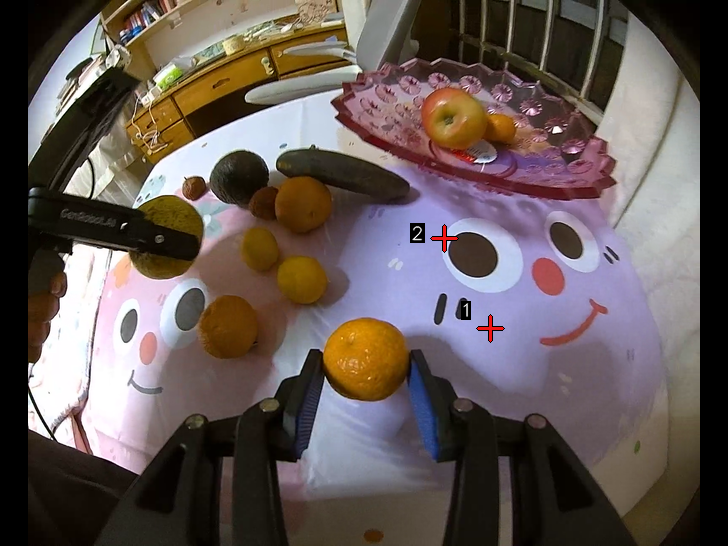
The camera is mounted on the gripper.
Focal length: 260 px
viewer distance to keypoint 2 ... 7.5 inches
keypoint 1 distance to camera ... 6.2 inches
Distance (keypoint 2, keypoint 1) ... 3.1 inches
